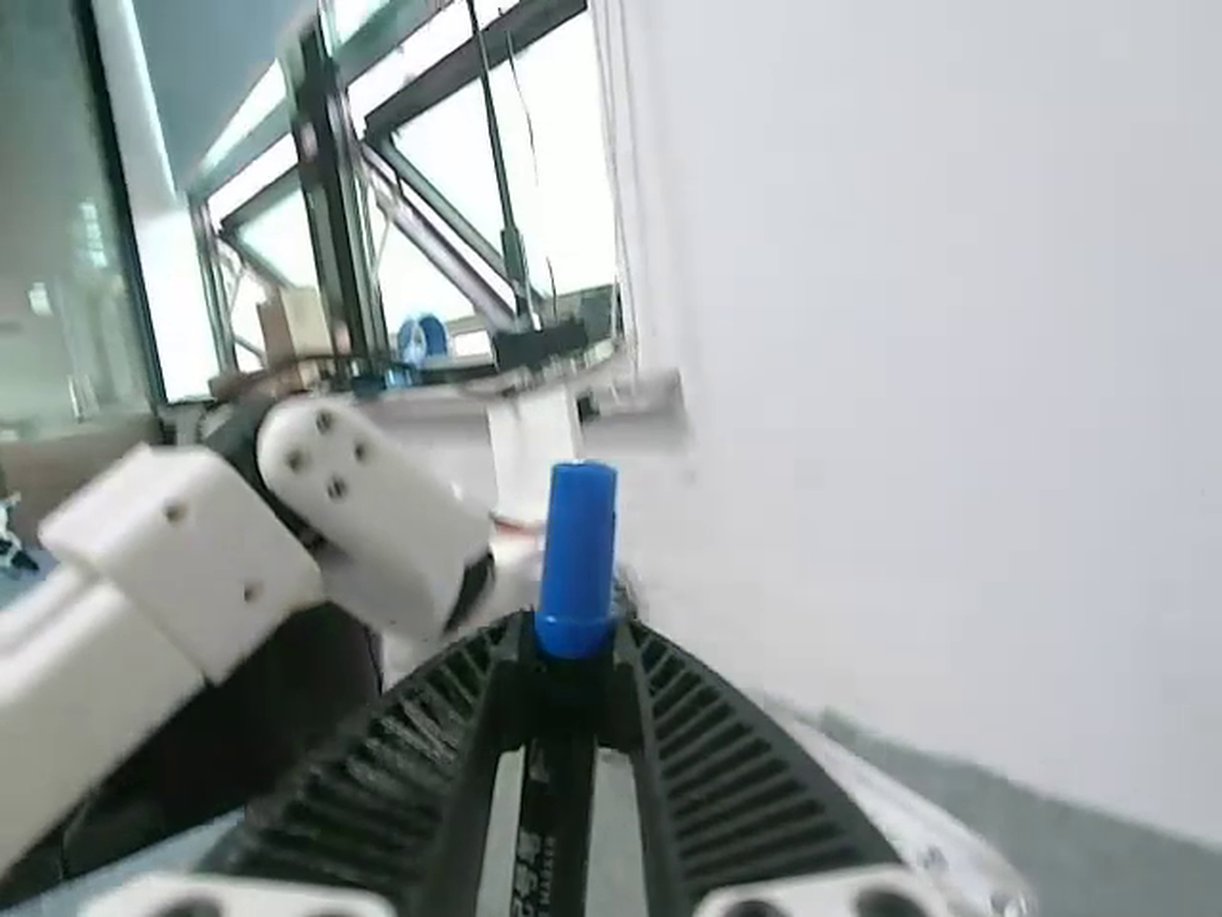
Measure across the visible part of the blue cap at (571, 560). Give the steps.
True span ≈ 1.0 cm
Endpoints: (544, 557), (614, 565)
Span in pixels = √((614 - 544)² + (565 - 557)²) = 70 px
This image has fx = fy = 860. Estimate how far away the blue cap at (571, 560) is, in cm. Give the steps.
Depth = focal length × true span / span in pixels = 860 × 1.0 / 70 = 12.3 cm
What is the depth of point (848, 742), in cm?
68.3
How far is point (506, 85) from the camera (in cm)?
111.3
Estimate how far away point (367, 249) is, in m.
1.59
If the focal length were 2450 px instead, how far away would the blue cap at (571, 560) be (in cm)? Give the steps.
Depth = focal length × true span / span in pixels = 2450 × 1.0 / 70 = 35.0 cm
